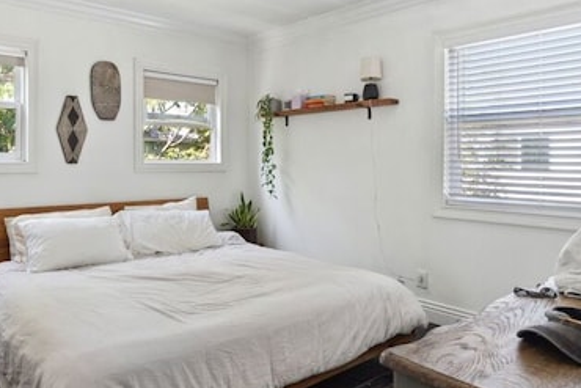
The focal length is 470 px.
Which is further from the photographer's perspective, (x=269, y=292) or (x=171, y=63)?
(x=171, y=63)

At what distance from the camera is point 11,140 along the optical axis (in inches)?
137

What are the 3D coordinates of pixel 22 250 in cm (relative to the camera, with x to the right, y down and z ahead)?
(-188, 40, 309)

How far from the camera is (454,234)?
11.7 feet

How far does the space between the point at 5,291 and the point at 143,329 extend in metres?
1.09

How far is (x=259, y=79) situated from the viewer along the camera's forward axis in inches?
193

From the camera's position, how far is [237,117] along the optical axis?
4935mm

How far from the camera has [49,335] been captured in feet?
6.21

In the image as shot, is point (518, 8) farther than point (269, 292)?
Yes

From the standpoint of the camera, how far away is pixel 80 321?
6.60 ft

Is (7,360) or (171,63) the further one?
(171,63)

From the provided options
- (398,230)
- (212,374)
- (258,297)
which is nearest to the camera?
(212,374)

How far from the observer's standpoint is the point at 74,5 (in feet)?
11.9

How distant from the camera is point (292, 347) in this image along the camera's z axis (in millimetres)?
2280

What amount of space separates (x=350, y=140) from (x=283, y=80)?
105 cm

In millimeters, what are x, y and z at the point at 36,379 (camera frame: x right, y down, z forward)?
(-996, 725, 1760)

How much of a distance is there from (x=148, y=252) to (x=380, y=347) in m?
1.81

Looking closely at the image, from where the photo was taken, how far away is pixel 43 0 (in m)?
3.45

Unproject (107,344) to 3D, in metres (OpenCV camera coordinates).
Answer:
(-0.72, 0.59, 1.79)

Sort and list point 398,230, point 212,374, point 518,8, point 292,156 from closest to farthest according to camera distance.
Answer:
point 212,374, point 518,8, point 398,230, point 292,156

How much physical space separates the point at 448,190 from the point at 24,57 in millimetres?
3418

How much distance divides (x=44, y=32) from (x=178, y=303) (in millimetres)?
2633

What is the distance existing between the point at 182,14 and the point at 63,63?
1149 mm
